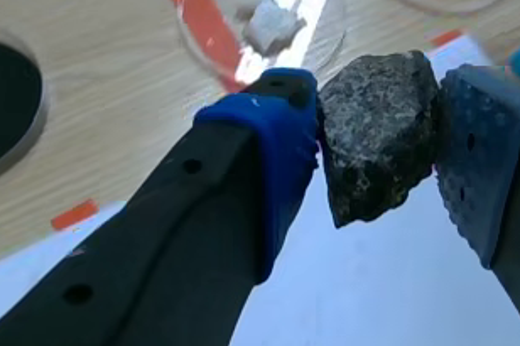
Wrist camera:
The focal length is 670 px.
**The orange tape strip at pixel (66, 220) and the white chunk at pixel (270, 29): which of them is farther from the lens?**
white chunk

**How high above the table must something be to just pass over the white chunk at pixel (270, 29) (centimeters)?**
1.7

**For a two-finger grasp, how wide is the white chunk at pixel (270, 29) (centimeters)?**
2.4

